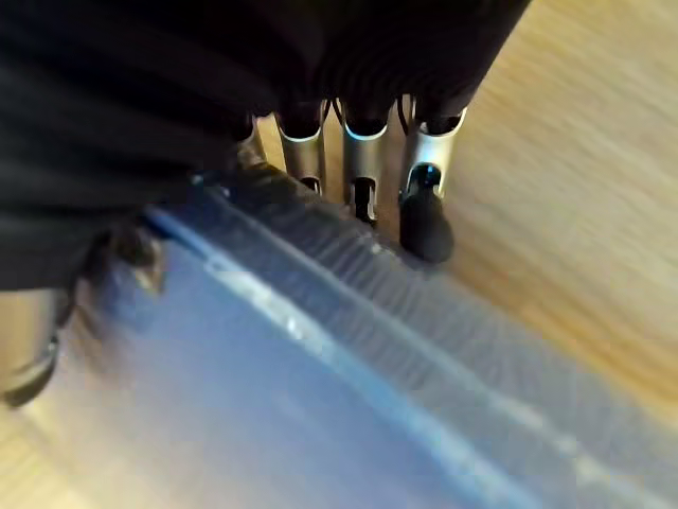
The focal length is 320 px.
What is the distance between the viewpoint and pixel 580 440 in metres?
0.074

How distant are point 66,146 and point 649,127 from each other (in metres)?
0.181

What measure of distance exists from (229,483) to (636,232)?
177 millimetres

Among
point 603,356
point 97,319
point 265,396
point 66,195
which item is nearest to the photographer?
point 66,195

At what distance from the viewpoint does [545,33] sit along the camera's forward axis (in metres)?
0.127

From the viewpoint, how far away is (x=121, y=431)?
128mm

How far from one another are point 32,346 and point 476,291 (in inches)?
6.14

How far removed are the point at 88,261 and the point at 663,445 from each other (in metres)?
0.159

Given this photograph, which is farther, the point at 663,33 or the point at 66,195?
the point at 663,33

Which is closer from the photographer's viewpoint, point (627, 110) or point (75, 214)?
point (75, 214)

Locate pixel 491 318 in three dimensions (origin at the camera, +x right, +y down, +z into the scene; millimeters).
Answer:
(44, 14, 88)

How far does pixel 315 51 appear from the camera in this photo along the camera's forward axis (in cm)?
6.6

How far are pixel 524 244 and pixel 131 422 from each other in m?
0.172

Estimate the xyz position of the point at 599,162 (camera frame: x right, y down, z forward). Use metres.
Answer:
(0.106, -0.041, 0.126)

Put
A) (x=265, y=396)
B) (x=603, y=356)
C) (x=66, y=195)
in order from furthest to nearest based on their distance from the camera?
(x=603, y=356) → (x=265, y=396) → (x=66, y=195)

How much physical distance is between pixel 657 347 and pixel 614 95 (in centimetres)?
10.0

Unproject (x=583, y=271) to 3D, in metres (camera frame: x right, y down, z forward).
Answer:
(0.104, 0.002, 0.131)

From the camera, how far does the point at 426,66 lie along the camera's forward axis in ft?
0.250

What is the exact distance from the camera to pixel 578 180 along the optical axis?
0.421 ft

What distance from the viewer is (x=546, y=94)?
0.420 ft

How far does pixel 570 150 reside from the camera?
0.420 feet

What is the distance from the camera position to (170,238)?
3.33 inches

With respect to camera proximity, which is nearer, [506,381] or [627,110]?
[506,381]
